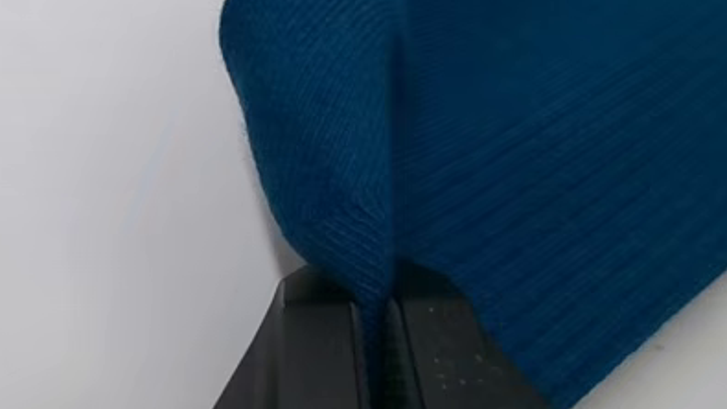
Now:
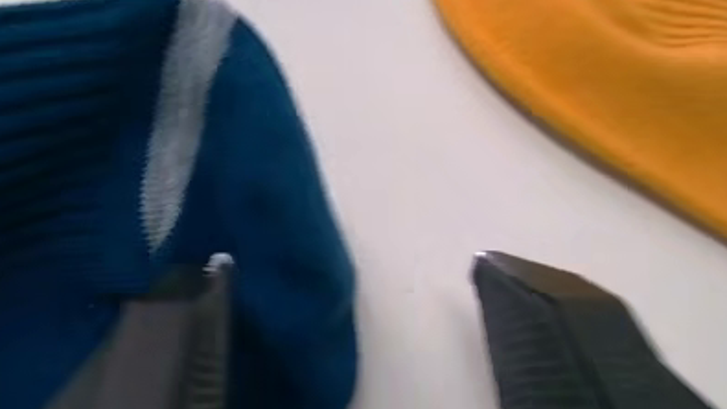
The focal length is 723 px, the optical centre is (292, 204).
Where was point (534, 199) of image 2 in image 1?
out of view
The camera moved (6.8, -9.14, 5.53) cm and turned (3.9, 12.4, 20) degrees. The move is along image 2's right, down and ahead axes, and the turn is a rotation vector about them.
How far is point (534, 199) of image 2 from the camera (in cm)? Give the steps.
Same point in image 1: out of view, so can't triangulate
Estimated depth ≈ 14.0 cm
